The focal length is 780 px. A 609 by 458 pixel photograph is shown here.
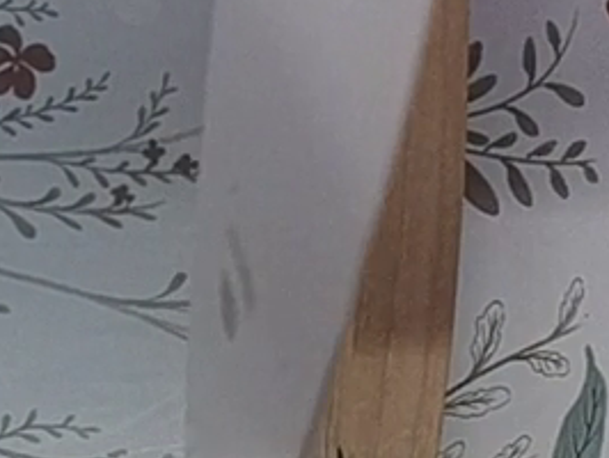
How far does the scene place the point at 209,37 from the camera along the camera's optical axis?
0.141 metres

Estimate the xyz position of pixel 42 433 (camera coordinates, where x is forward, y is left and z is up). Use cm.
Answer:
(15.2, 5.4, -4.3)

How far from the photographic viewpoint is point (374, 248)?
126 mm

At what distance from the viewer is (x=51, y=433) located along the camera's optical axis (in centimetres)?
15.3

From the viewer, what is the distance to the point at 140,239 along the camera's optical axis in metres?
0.147

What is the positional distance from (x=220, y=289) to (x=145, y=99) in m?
0.039

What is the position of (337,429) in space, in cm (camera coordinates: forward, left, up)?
(13.4, -0.6, -3.5)

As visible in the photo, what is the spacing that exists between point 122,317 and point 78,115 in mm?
40

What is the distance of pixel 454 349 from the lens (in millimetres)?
161

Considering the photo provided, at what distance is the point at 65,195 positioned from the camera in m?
0.143

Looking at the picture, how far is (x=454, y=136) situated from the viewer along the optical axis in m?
0.125

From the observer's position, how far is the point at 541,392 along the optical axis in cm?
16.6

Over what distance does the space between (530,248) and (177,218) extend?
7.2cm

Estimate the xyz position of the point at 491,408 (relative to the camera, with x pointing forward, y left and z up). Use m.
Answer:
(0.165, -0.041, -0.039)

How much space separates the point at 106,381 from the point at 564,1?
0.395 feet

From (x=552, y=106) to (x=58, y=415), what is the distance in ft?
0.390

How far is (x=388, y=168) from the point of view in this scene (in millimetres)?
129

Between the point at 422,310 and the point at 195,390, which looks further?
the point at 195,390

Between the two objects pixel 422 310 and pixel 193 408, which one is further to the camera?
pixel 193 408

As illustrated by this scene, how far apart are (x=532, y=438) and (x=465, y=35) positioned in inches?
3.68
